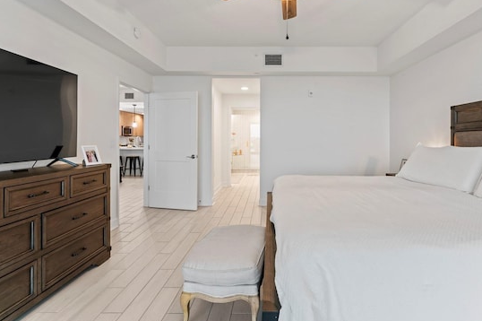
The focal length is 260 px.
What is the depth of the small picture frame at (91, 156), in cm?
265.2
